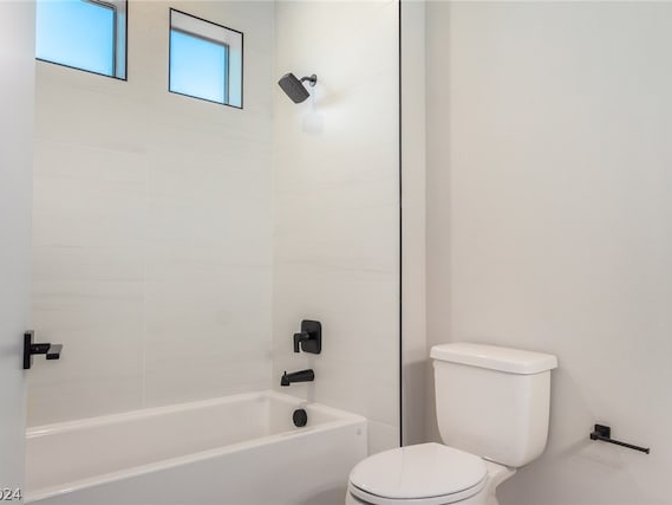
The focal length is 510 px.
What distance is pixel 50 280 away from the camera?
6.57ft

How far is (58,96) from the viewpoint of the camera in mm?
2031

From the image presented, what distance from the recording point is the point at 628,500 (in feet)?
5.19

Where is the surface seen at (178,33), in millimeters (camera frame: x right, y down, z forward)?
(-748, -1039, 2433)

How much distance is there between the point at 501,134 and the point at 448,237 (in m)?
0.44

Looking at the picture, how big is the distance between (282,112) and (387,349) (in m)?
1.32

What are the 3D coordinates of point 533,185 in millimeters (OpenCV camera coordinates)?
(695, -238, 1830)

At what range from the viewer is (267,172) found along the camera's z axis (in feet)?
8.73

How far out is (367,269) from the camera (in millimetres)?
2146

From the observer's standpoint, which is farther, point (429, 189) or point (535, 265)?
point (429, 189)

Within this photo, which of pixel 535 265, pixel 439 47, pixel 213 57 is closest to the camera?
pixel 535 265

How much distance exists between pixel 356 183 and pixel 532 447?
120 centimetres

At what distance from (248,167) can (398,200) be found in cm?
90

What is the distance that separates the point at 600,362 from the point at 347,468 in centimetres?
101

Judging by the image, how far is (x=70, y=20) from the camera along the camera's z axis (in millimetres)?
2135

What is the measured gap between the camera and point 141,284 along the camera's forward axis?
7.33ft

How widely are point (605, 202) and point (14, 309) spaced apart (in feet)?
5.40

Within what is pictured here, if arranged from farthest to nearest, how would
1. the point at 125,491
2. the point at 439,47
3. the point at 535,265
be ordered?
the point at 439,47
the point at 535,265
the point at 125,491

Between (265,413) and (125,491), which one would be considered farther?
(265,413)

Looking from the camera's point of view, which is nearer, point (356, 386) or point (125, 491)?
point (125, 491)

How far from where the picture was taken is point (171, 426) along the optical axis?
2.23 metres

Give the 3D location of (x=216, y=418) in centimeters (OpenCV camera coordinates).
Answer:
(-55, 76, 236)

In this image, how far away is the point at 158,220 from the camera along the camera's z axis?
2.29 meters
